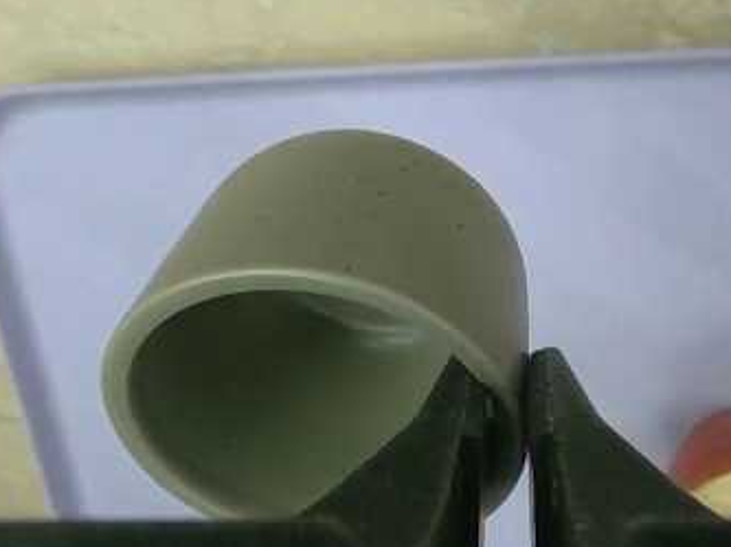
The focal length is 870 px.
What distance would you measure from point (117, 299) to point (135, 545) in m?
0.313

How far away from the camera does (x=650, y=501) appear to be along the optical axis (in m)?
0.078

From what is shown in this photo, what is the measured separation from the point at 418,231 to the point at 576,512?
0.205 ft

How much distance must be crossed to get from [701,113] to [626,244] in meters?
0.051

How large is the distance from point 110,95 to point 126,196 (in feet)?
0.117

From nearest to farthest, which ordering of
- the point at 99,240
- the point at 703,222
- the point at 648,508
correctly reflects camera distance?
the point at 648,508 < the point at 703,222 < the point at 99,240

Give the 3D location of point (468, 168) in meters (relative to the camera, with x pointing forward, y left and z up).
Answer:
(0.289, -0.035, 0.035)

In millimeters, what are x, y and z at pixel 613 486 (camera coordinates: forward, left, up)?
(83, -24, -21)

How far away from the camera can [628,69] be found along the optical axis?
264mm

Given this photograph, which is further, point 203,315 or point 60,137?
point 60,137

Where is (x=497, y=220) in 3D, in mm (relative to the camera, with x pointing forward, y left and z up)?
(148, -23, 9)

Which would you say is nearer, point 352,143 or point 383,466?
point 383,466

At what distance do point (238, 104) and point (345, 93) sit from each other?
37 mm

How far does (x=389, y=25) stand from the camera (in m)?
0.279

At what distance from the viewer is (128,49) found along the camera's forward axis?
0.994 feet

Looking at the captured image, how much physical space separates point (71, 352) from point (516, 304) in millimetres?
253

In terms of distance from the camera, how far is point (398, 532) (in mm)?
73

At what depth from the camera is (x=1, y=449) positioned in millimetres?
381

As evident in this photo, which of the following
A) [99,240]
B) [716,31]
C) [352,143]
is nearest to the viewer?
[352,143]

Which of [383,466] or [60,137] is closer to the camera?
[383,466]

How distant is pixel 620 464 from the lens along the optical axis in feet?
0.292

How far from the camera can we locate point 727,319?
287mm

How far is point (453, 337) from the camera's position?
0.396 ft
